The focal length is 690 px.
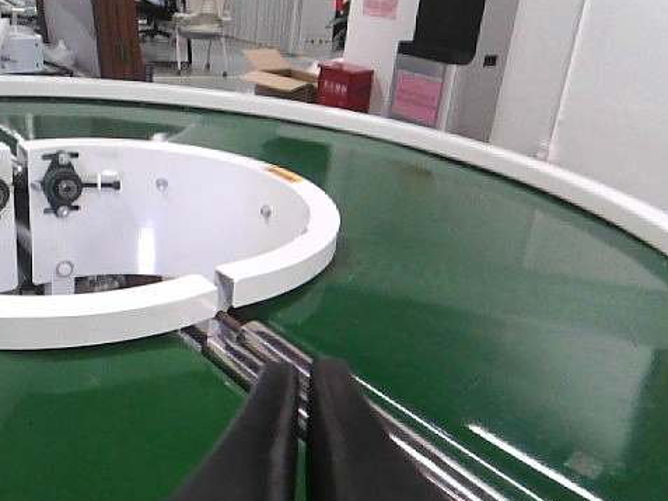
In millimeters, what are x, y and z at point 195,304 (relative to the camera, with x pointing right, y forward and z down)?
(-131, 654, 51)

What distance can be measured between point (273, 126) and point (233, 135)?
14.1cm

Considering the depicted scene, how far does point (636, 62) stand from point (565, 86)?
343 mm

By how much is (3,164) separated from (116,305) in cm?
51.5

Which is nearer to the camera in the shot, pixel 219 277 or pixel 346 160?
pixel 219 277

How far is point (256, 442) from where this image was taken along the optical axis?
92 millimetres

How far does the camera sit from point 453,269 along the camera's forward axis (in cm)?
90.0

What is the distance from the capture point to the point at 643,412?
2.105 feet

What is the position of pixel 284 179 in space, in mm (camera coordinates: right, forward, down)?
(-73, 1030, -106)

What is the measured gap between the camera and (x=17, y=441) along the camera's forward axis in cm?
49.2

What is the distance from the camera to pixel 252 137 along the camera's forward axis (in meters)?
1.423

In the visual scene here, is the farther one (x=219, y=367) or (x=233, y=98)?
(x=233, y=98)

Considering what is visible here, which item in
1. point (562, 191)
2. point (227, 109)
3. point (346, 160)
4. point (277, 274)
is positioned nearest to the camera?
point (277, 274)

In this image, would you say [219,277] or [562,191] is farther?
[562,191]

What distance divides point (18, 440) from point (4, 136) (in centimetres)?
88.4

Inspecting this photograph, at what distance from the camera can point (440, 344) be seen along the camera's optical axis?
70.9 cm

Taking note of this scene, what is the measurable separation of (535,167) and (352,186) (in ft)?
1.229

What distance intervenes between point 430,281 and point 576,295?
17.8 cm

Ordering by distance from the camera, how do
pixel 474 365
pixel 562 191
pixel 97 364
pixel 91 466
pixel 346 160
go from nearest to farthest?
1. pixel 91 466
2. pixel 97 364
3. pixel 474 365
4. pixel 562 191
5. pixel 346 160

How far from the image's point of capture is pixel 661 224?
107.2cm

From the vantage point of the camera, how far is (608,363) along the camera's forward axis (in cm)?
71.8

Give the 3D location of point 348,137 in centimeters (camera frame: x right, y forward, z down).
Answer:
(3.1, 151.2, -24.7)

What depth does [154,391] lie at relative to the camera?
1.862ft
